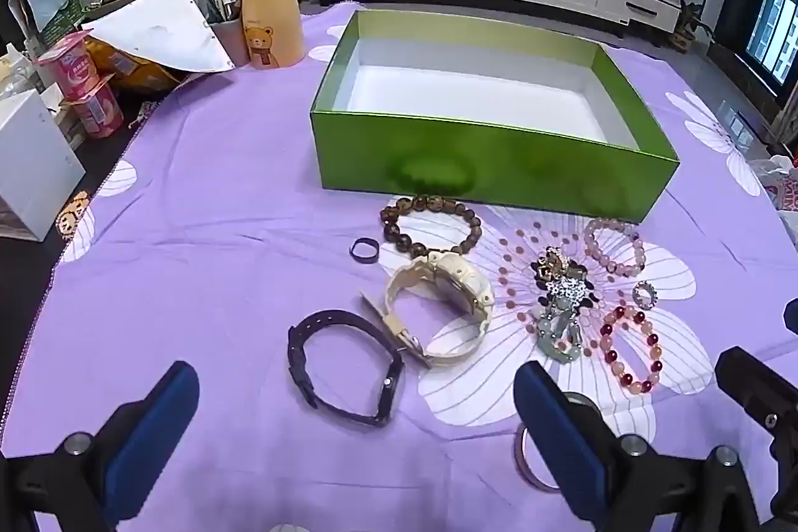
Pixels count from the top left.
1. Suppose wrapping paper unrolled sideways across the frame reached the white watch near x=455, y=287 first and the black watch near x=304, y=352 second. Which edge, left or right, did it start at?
right
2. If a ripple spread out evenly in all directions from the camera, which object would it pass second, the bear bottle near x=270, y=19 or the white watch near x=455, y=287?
the bear bottle
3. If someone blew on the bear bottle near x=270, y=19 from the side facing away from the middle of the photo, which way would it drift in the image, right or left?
right
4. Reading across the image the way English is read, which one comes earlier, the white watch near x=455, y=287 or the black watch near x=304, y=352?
the black watch
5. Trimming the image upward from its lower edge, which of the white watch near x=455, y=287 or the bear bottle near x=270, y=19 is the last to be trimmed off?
the bear bottle
